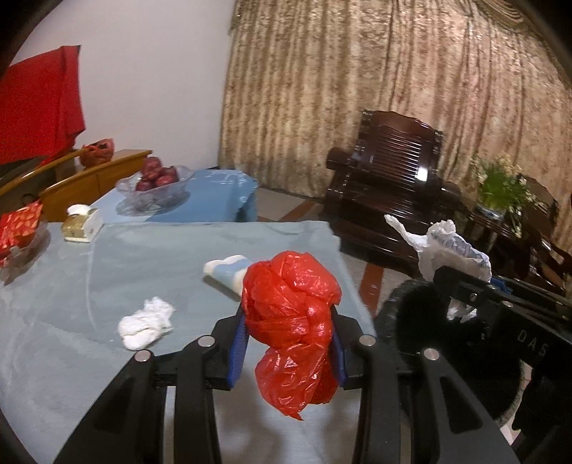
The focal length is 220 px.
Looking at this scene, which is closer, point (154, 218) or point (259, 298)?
point (259, 298)

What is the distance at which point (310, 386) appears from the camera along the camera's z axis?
0.084 metres

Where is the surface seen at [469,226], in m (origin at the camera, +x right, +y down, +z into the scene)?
(1.204, -0.107, 1.063)

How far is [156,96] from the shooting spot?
1.292 meters

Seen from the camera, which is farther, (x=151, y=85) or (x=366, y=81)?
(x=366, y=81)

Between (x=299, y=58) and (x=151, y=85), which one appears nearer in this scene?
(x=151, y=85)

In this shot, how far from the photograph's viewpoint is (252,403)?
7.55 inches

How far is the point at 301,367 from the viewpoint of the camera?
0.273ft

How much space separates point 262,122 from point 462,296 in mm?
2321

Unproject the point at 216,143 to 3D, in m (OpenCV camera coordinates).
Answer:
(-0.800, -1.148, 2.255)

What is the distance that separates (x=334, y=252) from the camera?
40.6cm

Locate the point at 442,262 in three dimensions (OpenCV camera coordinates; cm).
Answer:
(11.0, 1.4, 12.5)

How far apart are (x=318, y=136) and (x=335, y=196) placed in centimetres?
97.0

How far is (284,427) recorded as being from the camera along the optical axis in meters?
0.170

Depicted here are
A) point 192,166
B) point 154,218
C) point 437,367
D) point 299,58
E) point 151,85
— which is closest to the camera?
point 437,367

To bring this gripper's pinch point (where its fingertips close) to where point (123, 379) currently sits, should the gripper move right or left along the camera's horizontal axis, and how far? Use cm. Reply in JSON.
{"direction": "left", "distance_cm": 5.3}

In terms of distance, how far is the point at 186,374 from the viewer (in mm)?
55

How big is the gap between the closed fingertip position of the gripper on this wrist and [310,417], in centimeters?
16.6

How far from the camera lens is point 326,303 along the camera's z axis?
9.7 cm

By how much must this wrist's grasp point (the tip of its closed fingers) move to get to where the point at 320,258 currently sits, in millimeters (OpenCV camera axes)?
(62, -6, 267)

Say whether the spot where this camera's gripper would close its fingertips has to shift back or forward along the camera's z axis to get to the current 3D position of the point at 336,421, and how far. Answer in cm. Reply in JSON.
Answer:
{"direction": "forward", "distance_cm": 4.6}

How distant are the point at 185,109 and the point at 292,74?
1089 mm

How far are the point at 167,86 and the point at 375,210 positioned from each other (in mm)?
1956

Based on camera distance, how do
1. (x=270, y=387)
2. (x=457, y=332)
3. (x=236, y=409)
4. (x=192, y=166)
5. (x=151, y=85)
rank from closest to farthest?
(x=270, y=387) < (x=236, y=409) < (x=457, y=332) < (x=151, y=85) < (x=192, y=166)

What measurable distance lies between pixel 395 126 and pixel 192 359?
6.259 ft

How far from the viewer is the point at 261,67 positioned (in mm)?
1708

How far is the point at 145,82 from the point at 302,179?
177.5 centimetres
